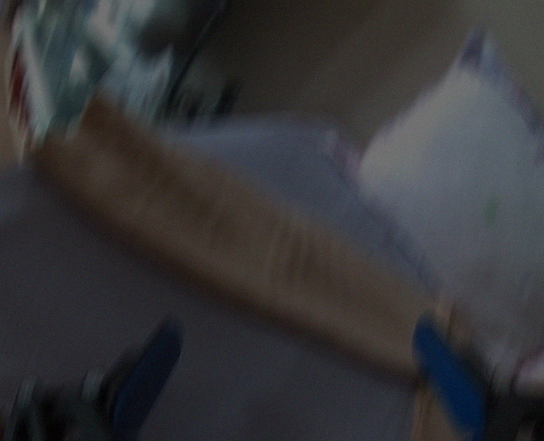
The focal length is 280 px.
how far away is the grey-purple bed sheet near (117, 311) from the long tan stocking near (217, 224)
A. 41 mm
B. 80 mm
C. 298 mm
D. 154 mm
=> B
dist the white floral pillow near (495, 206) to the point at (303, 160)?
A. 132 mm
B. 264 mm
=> B
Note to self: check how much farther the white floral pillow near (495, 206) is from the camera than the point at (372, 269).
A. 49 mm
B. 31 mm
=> A
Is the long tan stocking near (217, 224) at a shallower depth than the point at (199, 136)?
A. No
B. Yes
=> B
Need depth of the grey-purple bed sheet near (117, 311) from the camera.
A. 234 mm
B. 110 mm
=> B
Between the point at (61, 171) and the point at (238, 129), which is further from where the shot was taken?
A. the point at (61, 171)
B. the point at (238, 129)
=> B
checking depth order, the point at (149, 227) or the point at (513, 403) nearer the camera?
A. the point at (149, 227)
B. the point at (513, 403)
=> B
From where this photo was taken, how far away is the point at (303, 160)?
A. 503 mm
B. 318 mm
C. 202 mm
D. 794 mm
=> B
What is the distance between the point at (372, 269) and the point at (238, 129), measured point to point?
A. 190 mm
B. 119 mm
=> A
